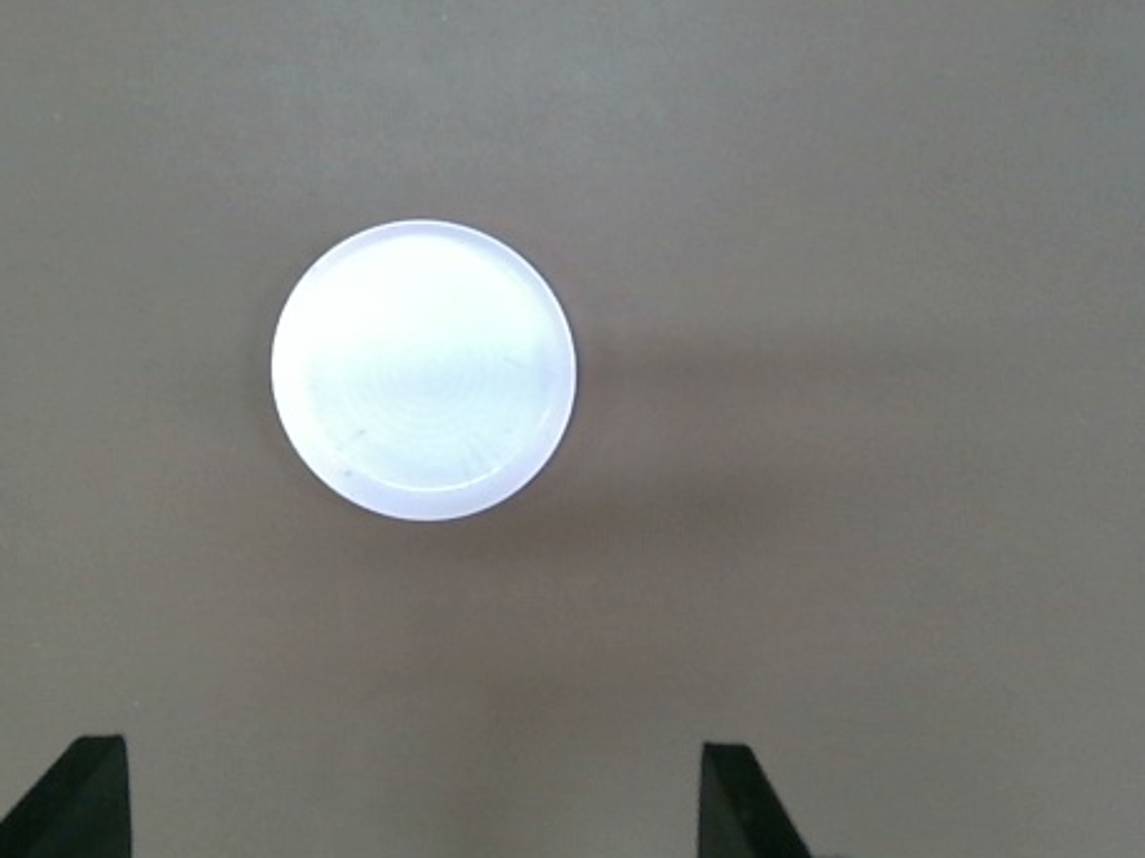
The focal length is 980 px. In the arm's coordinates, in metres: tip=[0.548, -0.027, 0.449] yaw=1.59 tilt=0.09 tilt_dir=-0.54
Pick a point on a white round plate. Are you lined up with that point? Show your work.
White round plate: at (424, 368)
Where the gripper would land: (497, 368)
Offset right in the image ≈ -0.045 m
Offset up in the image ≈ 0.000 m
Image right, in the arm's axes = (cos(yaw), sin(yaw)) = (cos(1.59), sin(1.59)) = (-0.019, 1.000)
Image up, in the arm's axes = (-sin(yaw), cos(yaw)) = (-1.000, -0.019)
Move = offset right · image right + offset up · image up = -0.045 · (-0.019, 1.000) + 0.000 · (-1.000, -0.019) = (0.001, -0.045) m
Goal = tip + move = (0.548, -0.027) + (0.001, -0.045) = (0.549, -0.072) m
Length of the move = √(0.001² + (-0.045)²) = 0.045 m
Lined up (within 0.02 m)? 0.045 ≥ 0.02, so no
